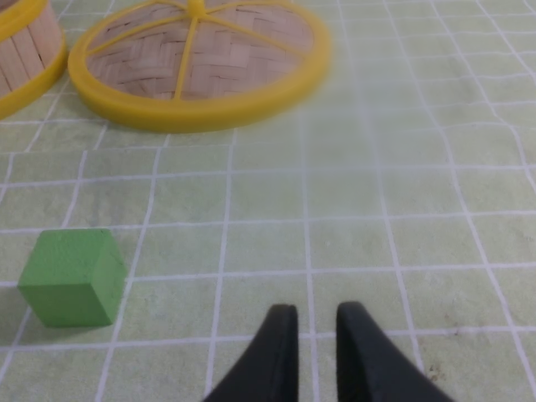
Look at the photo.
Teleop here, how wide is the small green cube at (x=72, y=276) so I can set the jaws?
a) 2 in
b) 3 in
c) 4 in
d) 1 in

a

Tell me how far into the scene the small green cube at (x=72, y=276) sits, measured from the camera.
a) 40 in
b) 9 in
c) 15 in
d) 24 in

b

